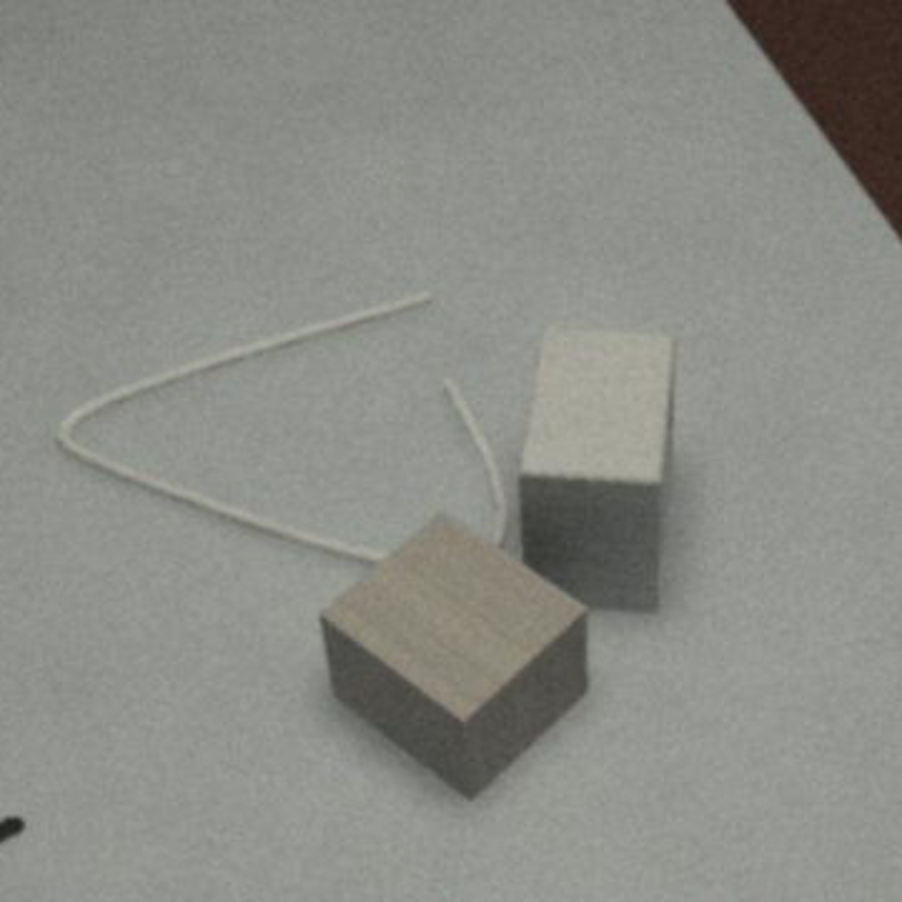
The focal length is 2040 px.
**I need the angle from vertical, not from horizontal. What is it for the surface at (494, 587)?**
90 degrees

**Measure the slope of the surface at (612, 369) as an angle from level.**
0 degrees

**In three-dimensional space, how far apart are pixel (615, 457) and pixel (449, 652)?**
81 mm

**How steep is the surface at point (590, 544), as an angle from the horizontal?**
90 degrees

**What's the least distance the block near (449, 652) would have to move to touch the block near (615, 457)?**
12 mm

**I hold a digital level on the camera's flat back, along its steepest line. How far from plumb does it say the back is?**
48 degrees

